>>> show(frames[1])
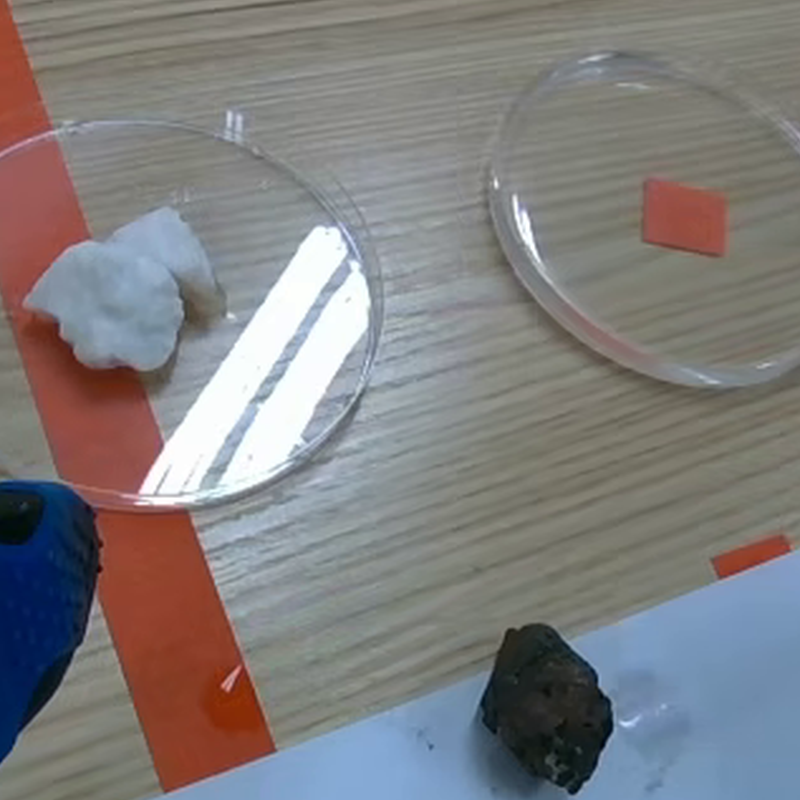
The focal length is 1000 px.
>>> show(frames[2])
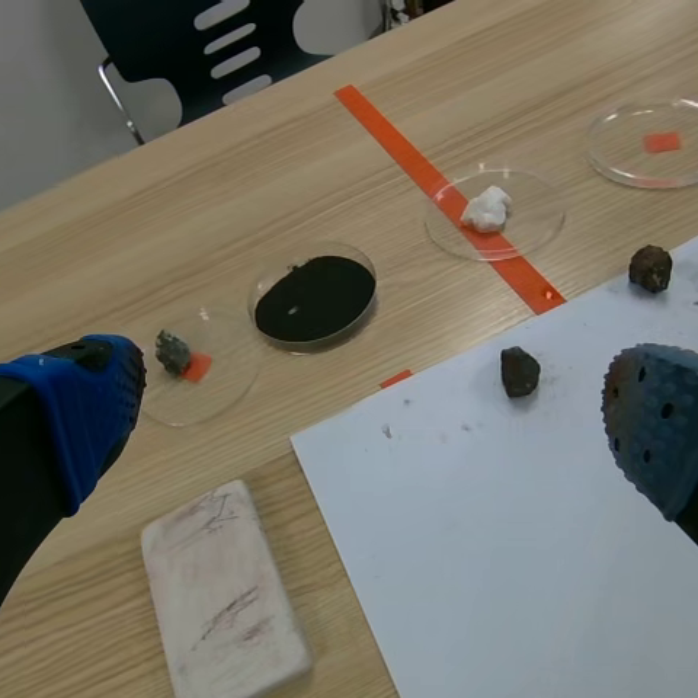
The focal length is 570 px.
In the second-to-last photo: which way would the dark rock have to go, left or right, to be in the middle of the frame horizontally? left
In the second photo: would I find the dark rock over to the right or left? left
